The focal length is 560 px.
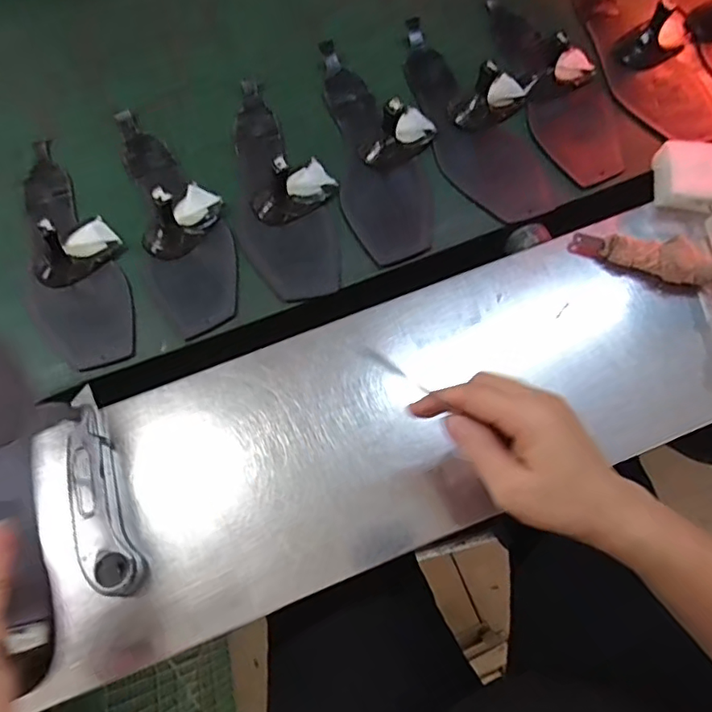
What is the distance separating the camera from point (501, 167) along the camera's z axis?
22.54 inches

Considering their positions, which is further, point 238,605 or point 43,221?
point 43,221

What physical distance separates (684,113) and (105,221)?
1.920ft

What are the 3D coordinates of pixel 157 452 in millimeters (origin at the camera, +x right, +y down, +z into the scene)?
(-157, 77, 445)

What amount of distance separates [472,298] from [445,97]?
0.241 meters

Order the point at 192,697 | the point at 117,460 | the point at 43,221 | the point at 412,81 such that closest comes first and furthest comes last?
the point at 117,460 < the point at 43,221 < the point at 412,81 < the point at 192,697

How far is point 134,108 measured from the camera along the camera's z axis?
606mm

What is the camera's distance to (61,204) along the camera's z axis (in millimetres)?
558

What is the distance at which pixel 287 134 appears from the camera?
1.926 ft

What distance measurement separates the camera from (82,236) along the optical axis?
536 mm

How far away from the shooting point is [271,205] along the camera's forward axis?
0.545 meters

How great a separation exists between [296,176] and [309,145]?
4.5cm

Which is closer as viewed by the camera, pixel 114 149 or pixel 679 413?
pixel 679 413

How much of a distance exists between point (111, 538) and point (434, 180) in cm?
42.7

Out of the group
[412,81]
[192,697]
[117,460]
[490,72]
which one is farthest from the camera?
[192,697]

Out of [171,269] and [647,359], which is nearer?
[647,359]

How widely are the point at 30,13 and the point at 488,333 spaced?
65.4 cm

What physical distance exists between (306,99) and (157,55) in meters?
0.184

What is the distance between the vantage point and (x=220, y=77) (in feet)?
2.020

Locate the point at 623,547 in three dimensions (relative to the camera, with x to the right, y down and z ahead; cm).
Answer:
(15.3, 11.0, 31.6)

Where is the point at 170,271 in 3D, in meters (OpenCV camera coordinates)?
(-0.171, -0.077, 0.527)

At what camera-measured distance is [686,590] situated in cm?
31.7

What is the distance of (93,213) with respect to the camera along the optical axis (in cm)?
55.3
